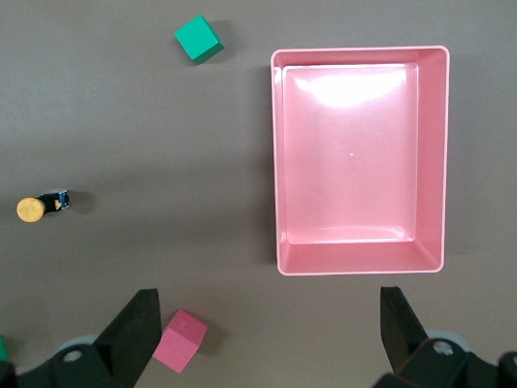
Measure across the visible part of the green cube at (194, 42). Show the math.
Physical span ~ 5.1 cm
Edge pixels: (184, 50), (212, 30)
Span in the image = sqrt((212 - 184)**2 + (50 - 30)**2) = 34 px
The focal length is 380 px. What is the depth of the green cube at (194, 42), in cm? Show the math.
Distance from the camera = focal length * physical span / span in the image = 380 * 5.1 / 34 = 57.0 cm
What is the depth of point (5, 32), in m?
0.604
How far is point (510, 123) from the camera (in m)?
0.611
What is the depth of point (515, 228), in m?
0.635
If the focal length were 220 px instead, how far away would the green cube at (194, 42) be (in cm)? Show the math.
Distance from the camera = focal length * physical span / span in the image = 220 * 5.1 / 34 = 33.0 cm
